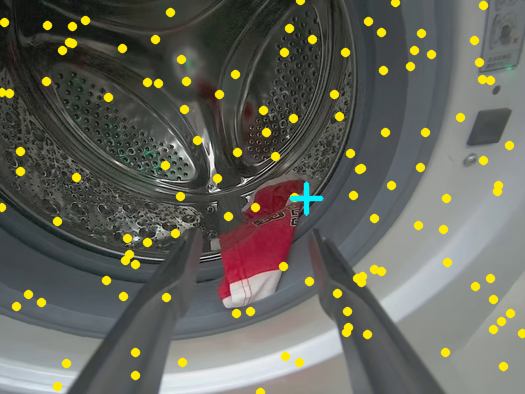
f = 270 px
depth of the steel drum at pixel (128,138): 0.473 m
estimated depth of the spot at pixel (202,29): 0.383 m
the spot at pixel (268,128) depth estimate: 0.496 m
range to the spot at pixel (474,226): 0.190 m
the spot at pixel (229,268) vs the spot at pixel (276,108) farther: the spot at pixel (276,108)
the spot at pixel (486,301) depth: 0.244 m
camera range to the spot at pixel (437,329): 0.259 m
